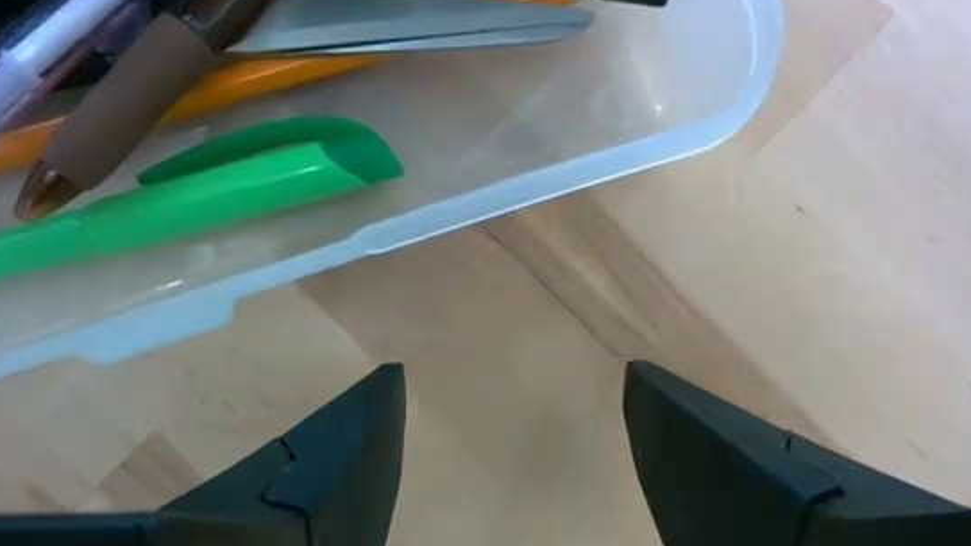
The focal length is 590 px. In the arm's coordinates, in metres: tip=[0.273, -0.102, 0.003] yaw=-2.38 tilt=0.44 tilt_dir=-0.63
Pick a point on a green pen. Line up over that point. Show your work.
Green pen: at (172, 201)
Spot straight below the gripper: (527, 388)
Offset right in the image ≈ -0.072 m
Offset up in the image ≈ 0.038 m
Image right, in the arm's axes = (cos(yaw), sin(yaw)) = (cos(-2.38), sin(-2.38)) = (-0.724, -0.690)
Image up, in the arm's axes = (-sin(yaw), cos(yaw)) = (0.690, -0.724)
Move = offset right × image right + offset up × image up = -0.072 × (-0.724, -0.690) + 0.038 × (0.690, -0.724) = (0.078, 0.022) m
Goal = tip + move = (0.273, -0.102) + (0.078, 0.022) = (0.351, -0.080) m
Length of the move = √(0.078² + 0.022²) = 0.081 m
Lined up before moving (within 0.02 m)? 0.081 ≥ 0.02, so no
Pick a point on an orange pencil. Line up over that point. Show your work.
Orange pencil: at (261, 85)
Spot straight below the gripper: (527, 388)
Offset right in the image ≈ -0.056 m
Offset up in the image ≈ 0.063 m
Image right, in the arm's axes = (cos(yaw), sin(yaw)) = (cos(-2.38), sin(-2.38)) = (-0.724, -0.690)
Image up, in the arm's axes = (-sin(yaw), cos(yaw)) = (0.690, -0.724)
Move = offset right × image right + offset up × image up = -0.056 × (-0.724, -0.690) + 0.063 × (0.690, -0.724) = (0.084, -0.007) m
Goal = tip + move = (0.273, -0.102) + (0.084, -0.007) = (0.357, -0.109) m
Length of the move = √(0.084² + (-0.007)²) = 0.084 m
Lined up before moving (within 0.02 m)? 0.084 ≥ 0.02, so no
